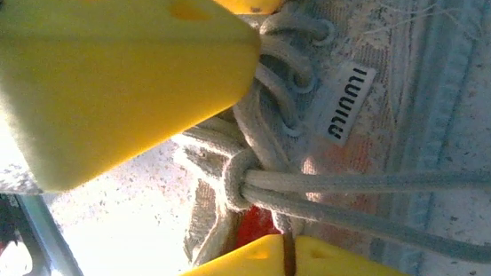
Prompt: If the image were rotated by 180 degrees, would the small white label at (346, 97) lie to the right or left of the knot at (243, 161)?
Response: Left

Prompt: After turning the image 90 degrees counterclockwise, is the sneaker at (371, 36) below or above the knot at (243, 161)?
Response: Above

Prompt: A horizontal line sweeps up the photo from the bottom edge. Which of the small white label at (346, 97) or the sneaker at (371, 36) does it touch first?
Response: The small white label

